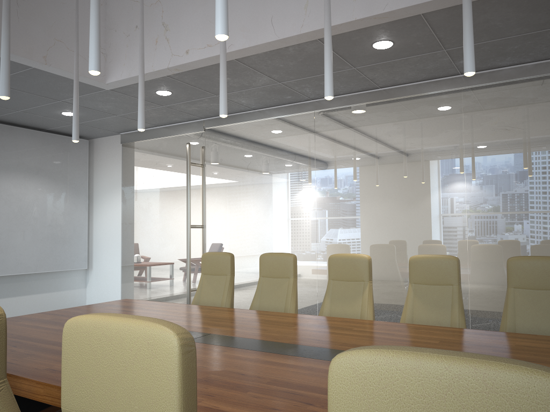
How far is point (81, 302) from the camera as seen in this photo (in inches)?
361

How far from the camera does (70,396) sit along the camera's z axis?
1278mm

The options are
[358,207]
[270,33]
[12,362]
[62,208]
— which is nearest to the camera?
[12,362]

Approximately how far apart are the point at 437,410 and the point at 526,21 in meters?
4.52

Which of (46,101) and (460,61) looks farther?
(46,101)

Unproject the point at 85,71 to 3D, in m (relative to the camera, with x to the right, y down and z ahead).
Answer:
(-2.25, -1.60, 5.65)

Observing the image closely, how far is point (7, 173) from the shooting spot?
7.82 meters

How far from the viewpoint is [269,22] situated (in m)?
4.68

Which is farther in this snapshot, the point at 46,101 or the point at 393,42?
the point at 46,101

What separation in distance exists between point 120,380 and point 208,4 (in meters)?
4.71

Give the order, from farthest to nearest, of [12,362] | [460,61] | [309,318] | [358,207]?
[358,207] > [460,61] > [309,318] > [12,362]

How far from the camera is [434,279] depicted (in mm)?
4148

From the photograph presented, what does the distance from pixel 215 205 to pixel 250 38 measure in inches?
134

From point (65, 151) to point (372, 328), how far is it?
23.6ft

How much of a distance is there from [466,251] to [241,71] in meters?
3.42

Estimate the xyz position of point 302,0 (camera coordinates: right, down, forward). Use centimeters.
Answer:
(26, -195, 450)

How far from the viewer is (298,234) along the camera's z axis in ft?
22.5

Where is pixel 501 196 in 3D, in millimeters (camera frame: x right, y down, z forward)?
(2624, -109, 5520)

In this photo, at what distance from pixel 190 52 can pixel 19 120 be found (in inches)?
164

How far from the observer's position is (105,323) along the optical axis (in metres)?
1.23

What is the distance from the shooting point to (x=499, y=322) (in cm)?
547

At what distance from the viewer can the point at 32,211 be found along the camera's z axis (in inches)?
322

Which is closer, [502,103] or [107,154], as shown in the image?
[502,103]
